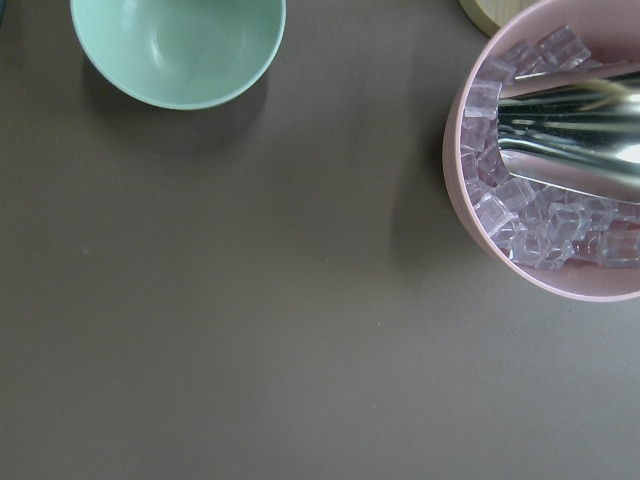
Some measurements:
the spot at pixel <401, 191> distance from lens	38.7 cm
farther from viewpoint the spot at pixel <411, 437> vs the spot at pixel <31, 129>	the spot at pixel <411, 437>
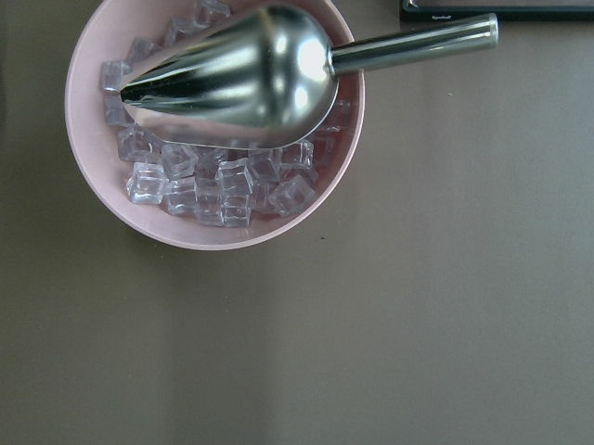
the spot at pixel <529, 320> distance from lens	35.6 cm
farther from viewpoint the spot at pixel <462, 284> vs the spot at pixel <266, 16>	the spot at pixel <462, 284>
